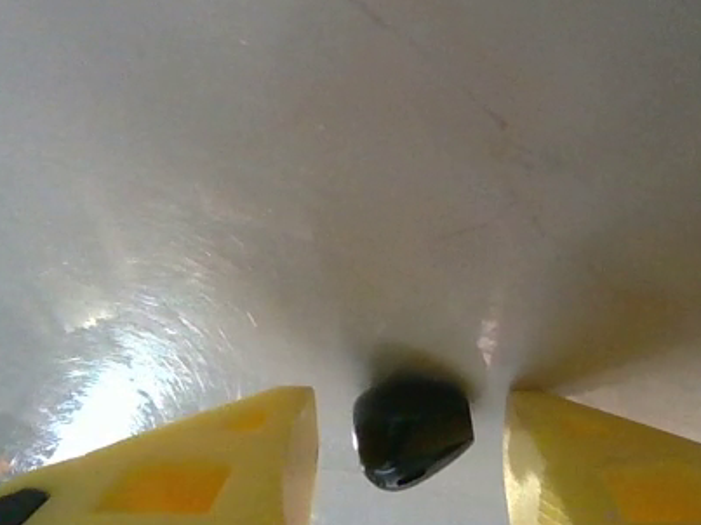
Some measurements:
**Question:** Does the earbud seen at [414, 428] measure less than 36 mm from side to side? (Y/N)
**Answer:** Y.

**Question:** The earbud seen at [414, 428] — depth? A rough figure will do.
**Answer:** Approx. 89 mm.

